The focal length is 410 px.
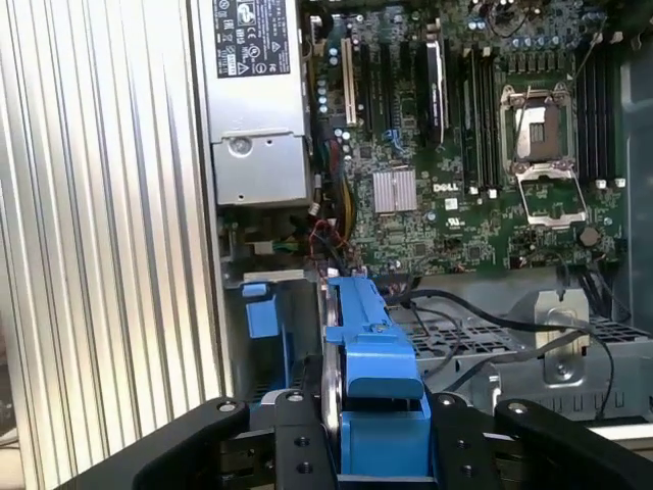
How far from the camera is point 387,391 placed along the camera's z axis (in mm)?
98

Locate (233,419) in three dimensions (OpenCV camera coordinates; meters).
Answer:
(-0.023, 0.042, 0.100)

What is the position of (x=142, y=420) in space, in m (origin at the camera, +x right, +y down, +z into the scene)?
(-0.214, 0.198, 0.468)

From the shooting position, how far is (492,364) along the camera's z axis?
0.314m

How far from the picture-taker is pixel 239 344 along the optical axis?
0.322 m

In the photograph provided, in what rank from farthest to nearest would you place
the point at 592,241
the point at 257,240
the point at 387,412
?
the point at 592,241
the point at 257,240
the point at 387,412

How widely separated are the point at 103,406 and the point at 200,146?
362 millimetres

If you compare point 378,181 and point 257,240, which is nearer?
point 257,240

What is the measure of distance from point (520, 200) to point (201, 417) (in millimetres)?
421

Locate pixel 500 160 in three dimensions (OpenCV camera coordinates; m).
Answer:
(0.186, -0.096, 0.427)

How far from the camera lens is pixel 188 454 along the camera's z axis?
0.090m

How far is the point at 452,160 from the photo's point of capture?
42.8 cm

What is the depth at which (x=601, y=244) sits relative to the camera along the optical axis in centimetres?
44.0

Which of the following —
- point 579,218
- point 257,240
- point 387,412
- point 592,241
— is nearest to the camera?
point 387,412

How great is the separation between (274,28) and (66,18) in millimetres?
312

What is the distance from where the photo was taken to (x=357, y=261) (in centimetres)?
43.7

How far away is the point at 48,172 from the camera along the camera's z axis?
1.509 feet

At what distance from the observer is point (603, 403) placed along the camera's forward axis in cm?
36.0

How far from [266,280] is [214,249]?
0.043 meters

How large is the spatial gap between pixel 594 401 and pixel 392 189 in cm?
27.3

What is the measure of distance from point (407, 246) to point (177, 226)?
0.259m

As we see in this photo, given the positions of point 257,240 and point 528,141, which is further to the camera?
point 528,141

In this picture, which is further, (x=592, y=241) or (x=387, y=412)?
(x=592, y=241)
